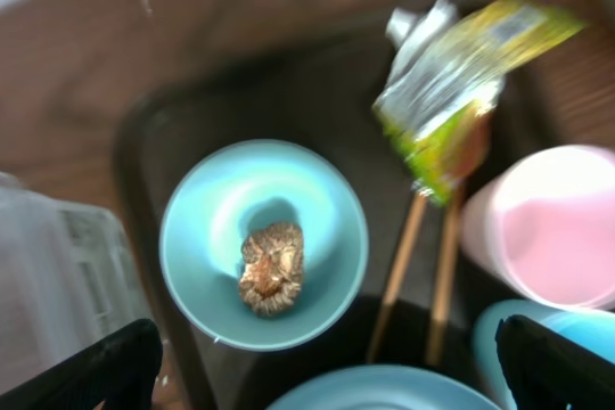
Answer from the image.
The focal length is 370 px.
Q1. Suppose another picture is butted against this photo's right edge. Is the light-blue cup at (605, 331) nearer that shared border than the opposite edge?
A1. yes

Q2. Does the light-blue cup appear somewhere other than right of the photo's centre?
A2. no

